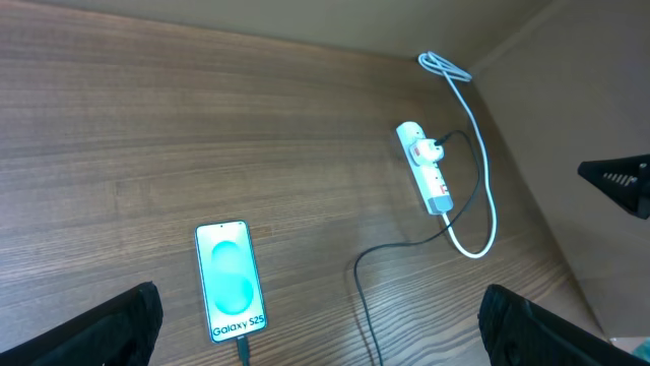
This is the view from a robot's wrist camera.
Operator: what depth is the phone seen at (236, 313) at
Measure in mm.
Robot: 410 millimetres.
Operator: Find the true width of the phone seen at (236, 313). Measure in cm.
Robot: 6.9 centimetres.
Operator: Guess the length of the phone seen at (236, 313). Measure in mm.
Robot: 144 millimetres.
